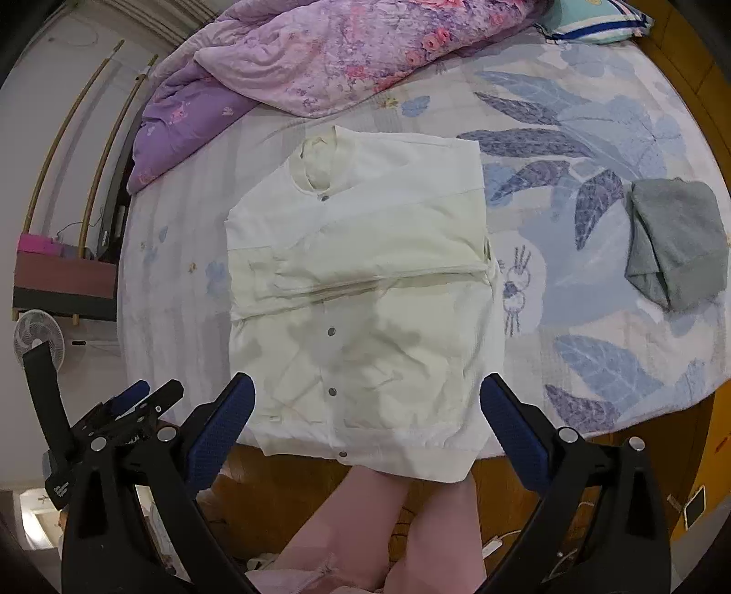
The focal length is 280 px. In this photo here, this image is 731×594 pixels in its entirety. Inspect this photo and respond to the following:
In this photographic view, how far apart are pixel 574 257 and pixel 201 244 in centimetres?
83.1

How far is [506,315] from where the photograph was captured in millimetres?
399

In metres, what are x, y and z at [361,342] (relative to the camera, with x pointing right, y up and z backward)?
(-0.005, -0.071, -0.465)

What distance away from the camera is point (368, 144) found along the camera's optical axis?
49.2 cm

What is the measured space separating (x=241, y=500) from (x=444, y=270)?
163.1cm

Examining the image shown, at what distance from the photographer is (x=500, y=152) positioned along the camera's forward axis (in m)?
0.41

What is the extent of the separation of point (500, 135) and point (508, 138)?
0.054 ft

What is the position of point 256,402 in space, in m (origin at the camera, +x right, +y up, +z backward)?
(-0.220, -0.207, -0.517)

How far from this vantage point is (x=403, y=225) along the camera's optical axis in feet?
1.48

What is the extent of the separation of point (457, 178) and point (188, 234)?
715 millimetres

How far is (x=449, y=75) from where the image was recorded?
456mm

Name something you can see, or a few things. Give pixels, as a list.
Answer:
- purple quilt (319, 55)
- small grey folded cloth (675, 241)

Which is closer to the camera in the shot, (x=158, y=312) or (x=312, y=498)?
(x=158, y=312)

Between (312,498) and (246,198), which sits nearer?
(246,198)

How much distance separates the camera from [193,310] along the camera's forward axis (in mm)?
643

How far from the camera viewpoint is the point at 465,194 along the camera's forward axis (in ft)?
1.35

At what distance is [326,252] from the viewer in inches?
19.63

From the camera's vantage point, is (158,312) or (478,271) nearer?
(478,271)
